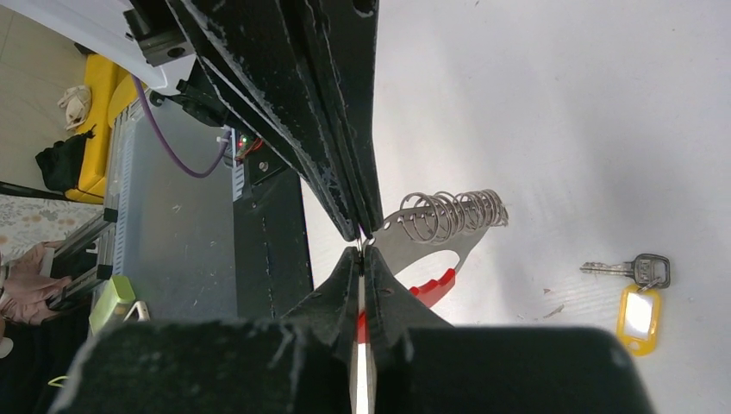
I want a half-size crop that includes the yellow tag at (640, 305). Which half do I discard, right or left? Left.
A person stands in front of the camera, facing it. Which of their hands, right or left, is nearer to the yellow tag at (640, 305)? Left.
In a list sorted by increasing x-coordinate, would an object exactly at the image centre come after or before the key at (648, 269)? Before.
